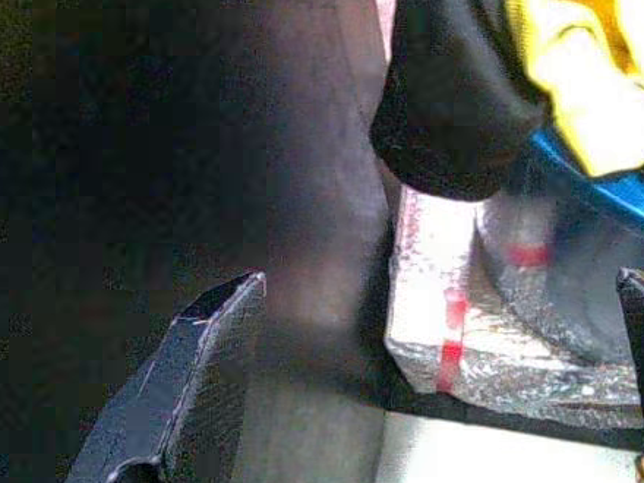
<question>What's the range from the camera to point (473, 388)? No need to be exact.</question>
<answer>Roughly 484mm.</answer>
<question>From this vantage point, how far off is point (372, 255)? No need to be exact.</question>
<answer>Roughly 528mm.</answer>
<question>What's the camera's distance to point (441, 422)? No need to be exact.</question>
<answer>Roughly 686mm.</answer>
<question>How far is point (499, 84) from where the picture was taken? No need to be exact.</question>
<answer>Roughly 174mm.</answer>
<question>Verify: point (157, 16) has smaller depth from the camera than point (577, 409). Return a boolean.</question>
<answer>True</answer>
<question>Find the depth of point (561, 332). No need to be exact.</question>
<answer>Roughly 410mm.</answer>
